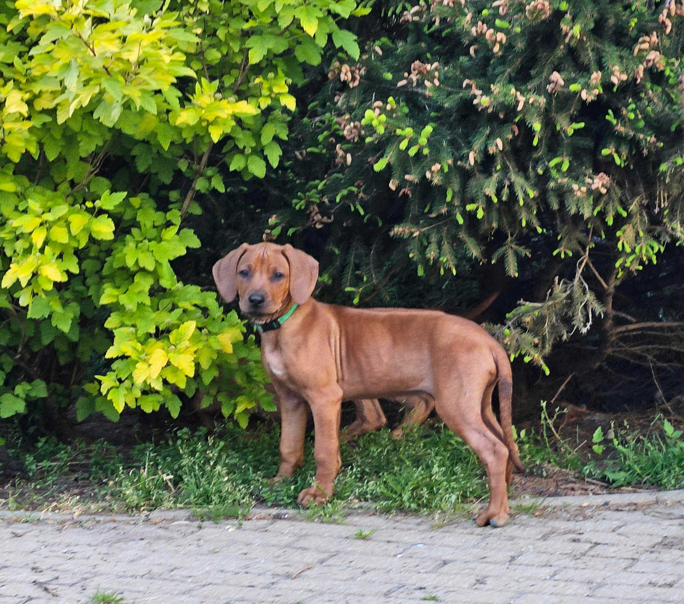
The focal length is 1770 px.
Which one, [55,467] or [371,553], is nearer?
[371,553]

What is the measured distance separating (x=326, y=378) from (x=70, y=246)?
1.77 metres

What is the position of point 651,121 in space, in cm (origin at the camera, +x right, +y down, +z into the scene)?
(172, -101, 987)

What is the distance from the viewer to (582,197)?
33.0 ft

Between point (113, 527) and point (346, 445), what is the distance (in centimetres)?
315

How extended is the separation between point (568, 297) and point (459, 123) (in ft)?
5.03

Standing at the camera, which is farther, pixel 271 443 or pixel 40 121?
pixel 271 443

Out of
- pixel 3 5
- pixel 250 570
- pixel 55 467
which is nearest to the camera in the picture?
pixel 250 570

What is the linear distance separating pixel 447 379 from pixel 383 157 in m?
1.35

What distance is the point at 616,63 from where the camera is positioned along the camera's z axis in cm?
951

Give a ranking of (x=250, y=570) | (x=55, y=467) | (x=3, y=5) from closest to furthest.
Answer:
(x=250, y=570) < (x=3, y=5) < (x=55, y=467)

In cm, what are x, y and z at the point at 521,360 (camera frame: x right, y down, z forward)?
(143, 47, 1416)

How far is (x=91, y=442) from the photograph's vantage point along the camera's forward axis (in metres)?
13.4

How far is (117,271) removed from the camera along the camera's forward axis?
10461 mm

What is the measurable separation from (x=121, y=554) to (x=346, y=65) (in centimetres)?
364

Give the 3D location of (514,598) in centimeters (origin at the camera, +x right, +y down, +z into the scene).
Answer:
(69, 119, 711)

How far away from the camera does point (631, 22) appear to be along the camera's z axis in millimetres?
9547

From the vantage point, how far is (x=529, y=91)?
972 cm

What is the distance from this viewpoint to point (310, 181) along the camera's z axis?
40.9 feet

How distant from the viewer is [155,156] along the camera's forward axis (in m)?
10.8

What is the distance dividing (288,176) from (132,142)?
2.08 meters

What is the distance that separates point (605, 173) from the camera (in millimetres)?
10578

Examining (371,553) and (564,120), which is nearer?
(371,553)
